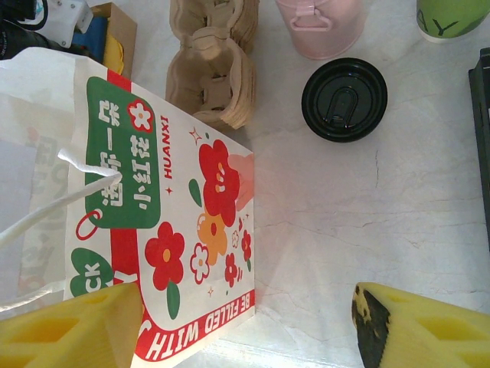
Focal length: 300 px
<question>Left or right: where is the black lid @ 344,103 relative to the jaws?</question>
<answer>Right</answer>
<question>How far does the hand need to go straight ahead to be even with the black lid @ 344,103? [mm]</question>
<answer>283 millimetres</answer>
